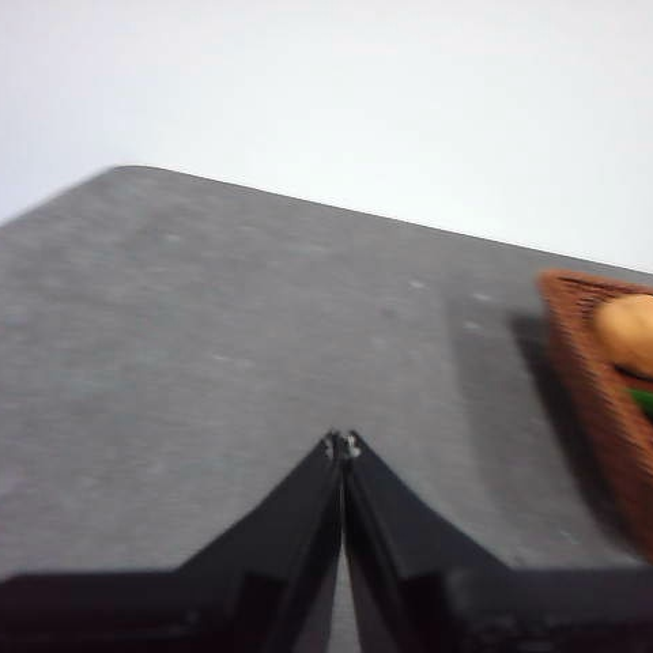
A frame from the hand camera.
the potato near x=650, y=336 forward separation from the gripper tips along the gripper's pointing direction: 12.3 in
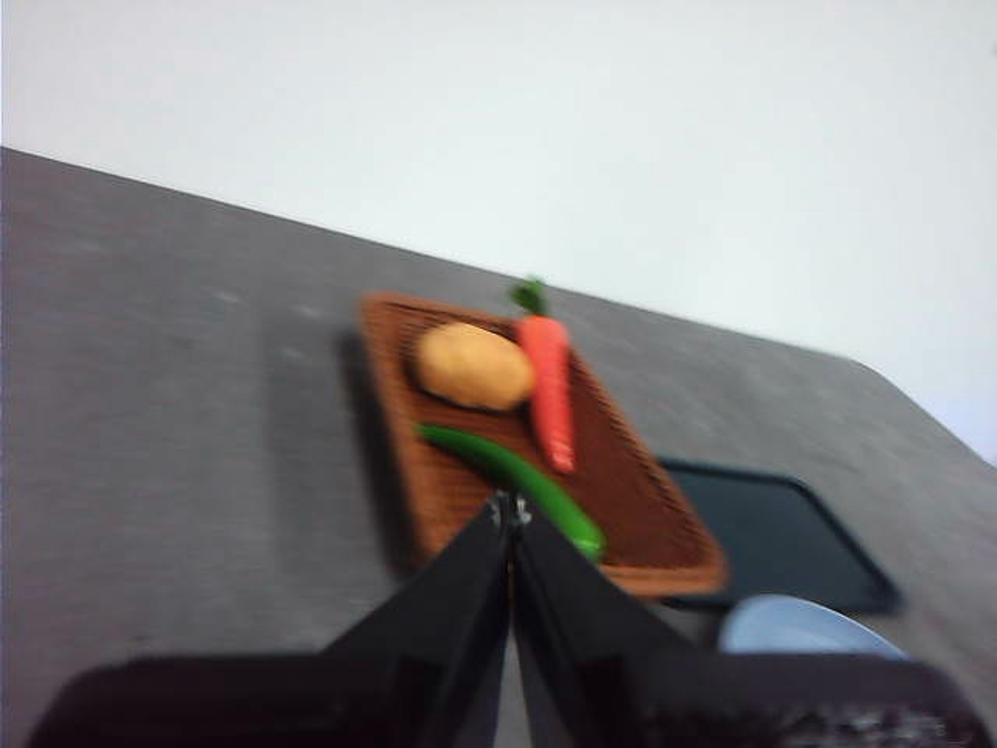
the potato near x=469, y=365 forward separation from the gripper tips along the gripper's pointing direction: 14.8 in
